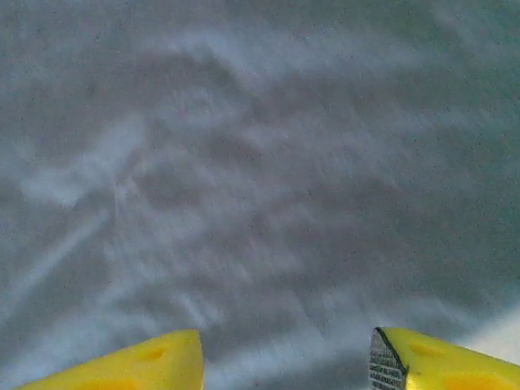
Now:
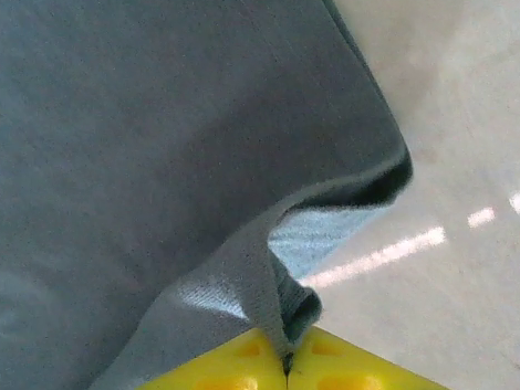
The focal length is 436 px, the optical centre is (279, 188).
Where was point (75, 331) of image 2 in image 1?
out of view
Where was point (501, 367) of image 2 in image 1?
out of view
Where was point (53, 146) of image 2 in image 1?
out of view
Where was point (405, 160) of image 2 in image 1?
out of view
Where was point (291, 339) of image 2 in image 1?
on the gripper
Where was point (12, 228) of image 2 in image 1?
out of view
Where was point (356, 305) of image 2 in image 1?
out of view
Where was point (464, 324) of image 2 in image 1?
out of view
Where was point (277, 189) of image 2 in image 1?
out of view
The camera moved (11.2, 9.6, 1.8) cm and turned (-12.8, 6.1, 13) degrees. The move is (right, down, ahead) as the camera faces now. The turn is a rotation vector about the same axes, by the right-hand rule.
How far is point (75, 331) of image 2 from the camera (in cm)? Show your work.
Match in image 1: out of view, so can't triangulate
Estimated depth ≈ 21.3 cm
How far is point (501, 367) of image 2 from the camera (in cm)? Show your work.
Match in image 1: out of view, so can't triangulate
Estimated depth ≈ 18.1 cm
